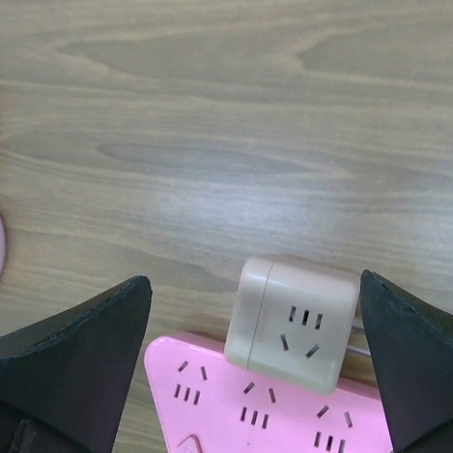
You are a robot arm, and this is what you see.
After turning this image 90 degrees to the left, is the plug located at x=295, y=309 in the bottom or top half? -> Top.
A point further along the ray from the plug past the pink triangular socket strip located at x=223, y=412 lies on which side of the pink triangular socket strip, left or right? -> Left.
